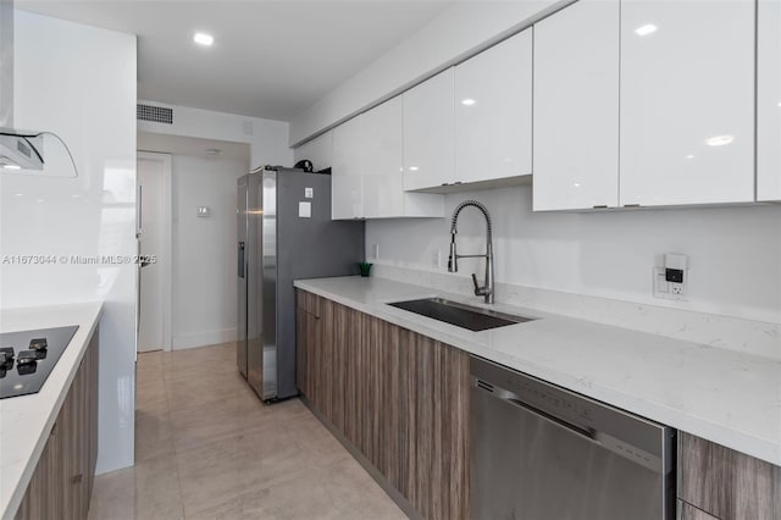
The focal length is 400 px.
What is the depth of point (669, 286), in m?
1.509
